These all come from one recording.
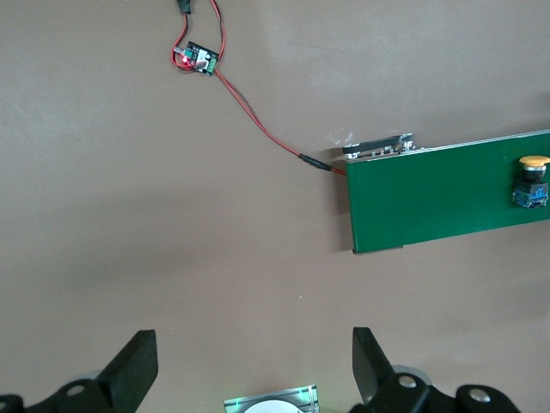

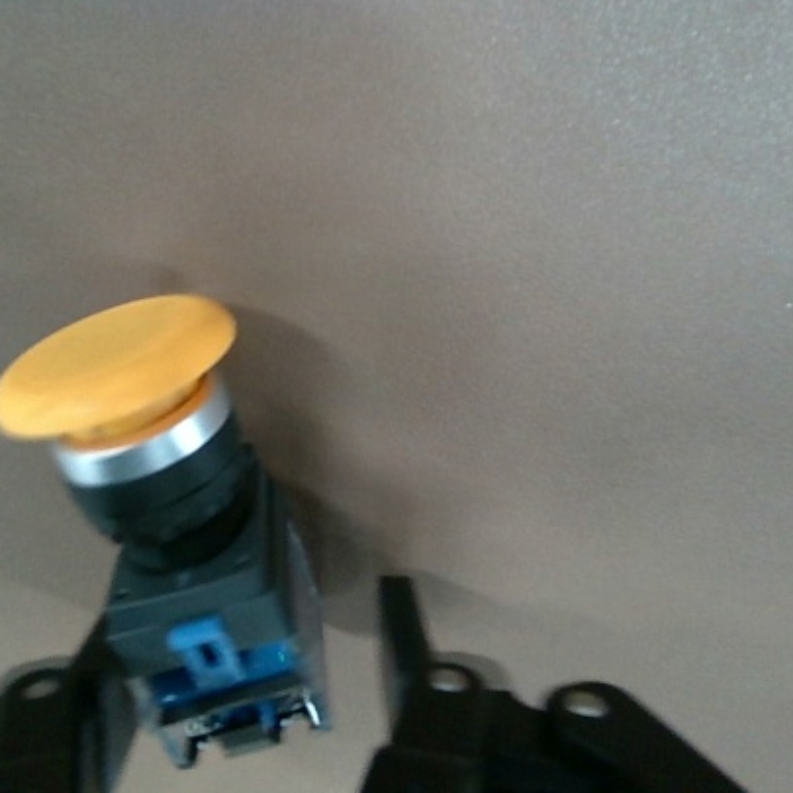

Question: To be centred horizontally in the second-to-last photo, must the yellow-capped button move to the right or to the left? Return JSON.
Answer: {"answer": "left"}

